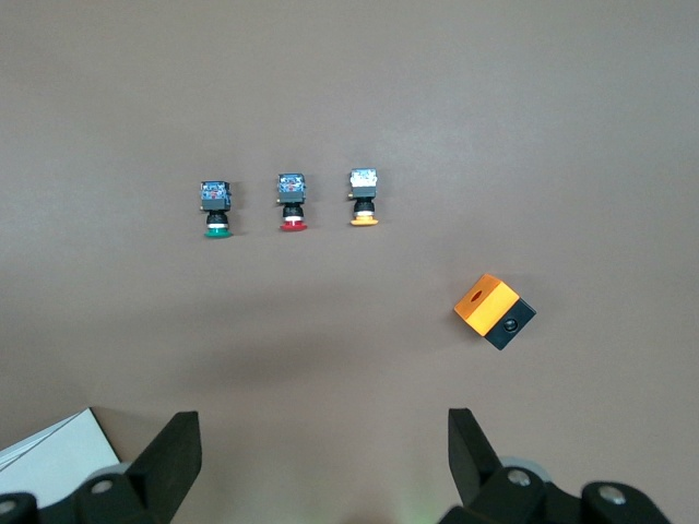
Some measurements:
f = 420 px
distance the point at (229, 405) to the point at (44, 268) (inches): 14
camera depth of the point at (600, 472) (inches): 26
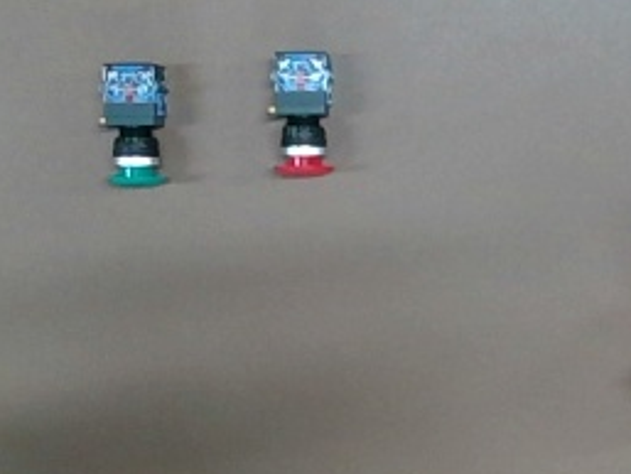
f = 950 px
distance the point at (178, 364) to the point at (472, 192) (inches): 9
camera depth of the point at (99, 185) (inches): 26
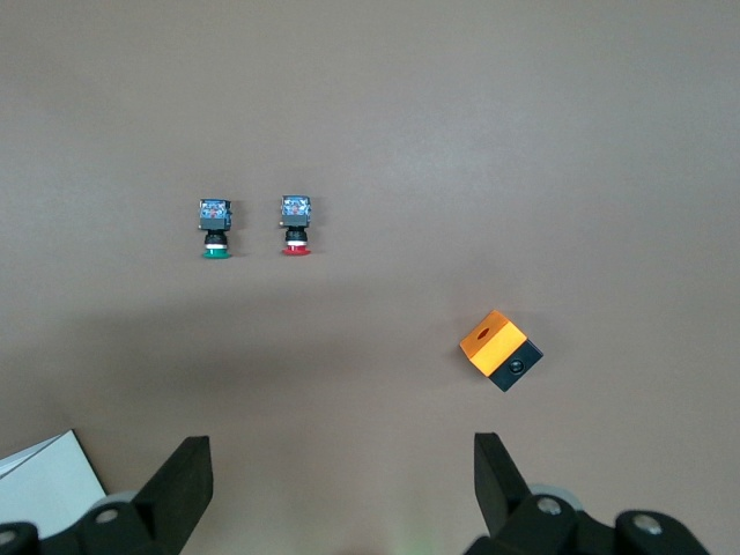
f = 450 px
distance the point at (223, 211) to the point at (441, 356) (inches): 14
camera depth of the point at (441, 356) (inches): 26
